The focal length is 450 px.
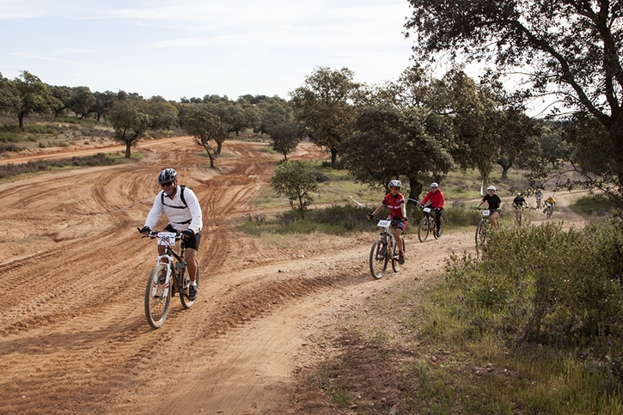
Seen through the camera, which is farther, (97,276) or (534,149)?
(97,276)

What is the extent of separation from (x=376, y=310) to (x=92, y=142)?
1932 inches

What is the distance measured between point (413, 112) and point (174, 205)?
14838 mm

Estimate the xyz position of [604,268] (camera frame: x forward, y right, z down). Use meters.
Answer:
(7.31, 4.70, 0.98)

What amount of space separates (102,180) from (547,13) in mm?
26983

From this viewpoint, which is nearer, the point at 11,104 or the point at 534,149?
the point at 534,149

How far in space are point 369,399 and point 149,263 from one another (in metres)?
8.03

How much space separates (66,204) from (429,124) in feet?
55.9

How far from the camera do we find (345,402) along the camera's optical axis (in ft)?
15.9

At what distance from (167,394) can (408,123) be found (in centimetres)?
1632

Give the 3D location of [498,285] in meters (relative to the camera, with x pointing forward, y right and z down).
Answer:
(7.56, 3.12, 1.30)

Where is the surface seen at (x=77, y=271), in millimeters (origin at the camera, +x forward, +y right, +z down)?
(10252, -5371, 1481)

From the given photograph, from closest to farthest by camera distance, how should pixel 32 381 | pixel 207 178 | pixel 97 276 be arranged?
pixel 32 381
pixel 97 276
pixel 207 178

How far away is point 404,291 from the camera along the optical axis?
30.0 ft

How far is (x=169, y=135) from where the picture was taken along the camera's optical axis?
74.0 meters

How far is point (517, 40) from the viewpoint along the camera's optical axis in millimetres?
7557

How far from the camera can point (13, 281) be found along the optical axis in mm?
9329

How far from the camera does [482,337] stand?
625cm

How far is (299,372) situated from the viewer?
5.71 metres

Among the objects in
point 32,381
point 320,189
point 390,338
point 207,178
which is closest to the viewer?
point 32,381

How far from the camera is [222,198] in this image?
26.9 m

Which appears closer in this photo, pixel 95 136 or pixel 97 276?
pixel 97 276

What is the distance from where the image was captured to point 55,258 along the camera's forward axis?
1158 centimetres
